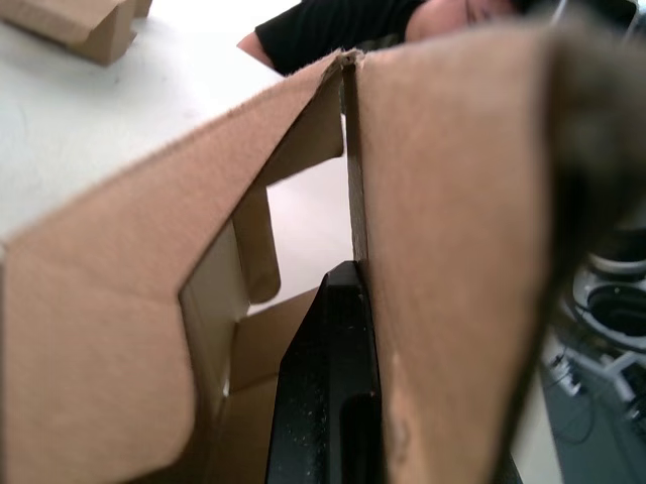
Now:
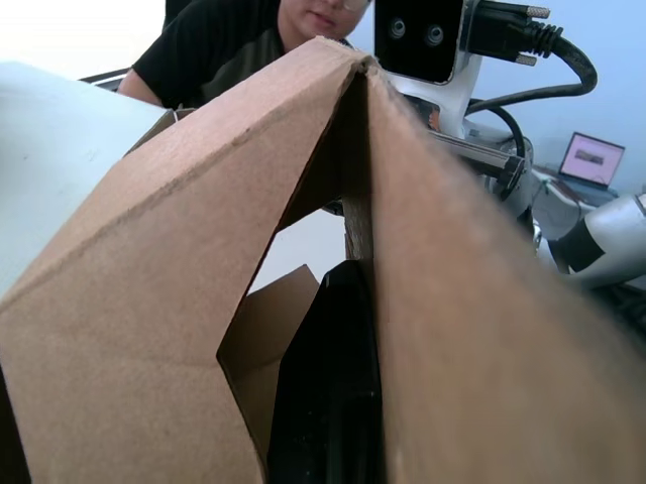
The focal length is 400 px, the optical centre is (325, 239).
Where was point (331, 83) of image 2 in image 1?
moved
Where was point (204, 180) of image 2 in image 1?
moved
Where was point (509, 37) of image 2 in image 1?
out of view
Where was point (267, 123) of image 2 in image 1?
moved
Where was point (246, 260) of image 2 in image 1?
moved
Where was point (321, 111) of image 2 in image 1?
moved
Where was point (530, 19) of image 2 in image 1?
out of view
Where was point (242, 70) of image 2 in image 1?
hidden
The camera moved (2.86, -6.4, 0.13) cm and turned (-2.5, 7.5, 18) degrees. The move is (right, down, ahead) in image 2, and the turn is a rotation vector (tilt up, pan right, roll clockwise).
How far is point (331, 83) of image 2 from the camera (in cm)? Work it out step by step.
Match in image 1: it moved, so can't triangulate
Depth ≈ 5.7 cm
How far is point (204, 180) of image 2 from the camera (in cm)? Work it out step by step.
Match in image 1: it moved, so can't triangulate
Depth ≈ 5.4 cm
